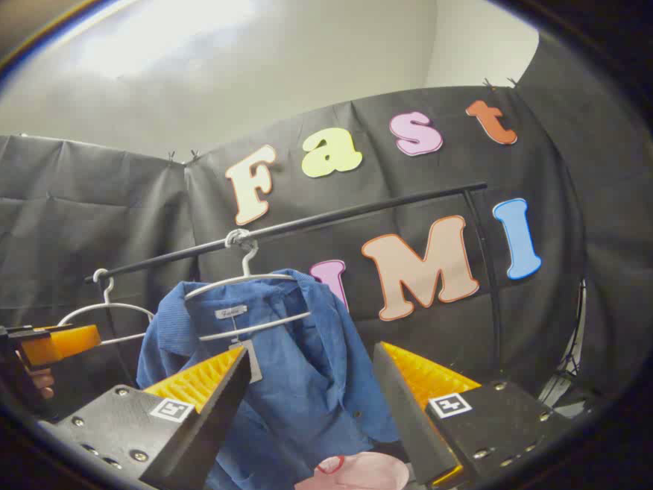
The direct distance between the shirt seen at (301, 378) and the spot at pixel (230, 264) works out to 25.6 inches.
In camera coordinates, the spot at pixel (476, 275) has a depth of 26.6 inches.
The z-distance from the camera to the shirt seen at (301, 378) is 14.7 inches.
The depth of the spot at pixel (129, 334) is 23.9 inches.
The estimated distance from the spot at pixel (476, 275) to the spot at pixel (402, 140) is 24.5 inches.
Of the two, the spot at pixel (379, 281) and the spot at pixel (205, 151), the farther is the spot at pixel (205, 151).
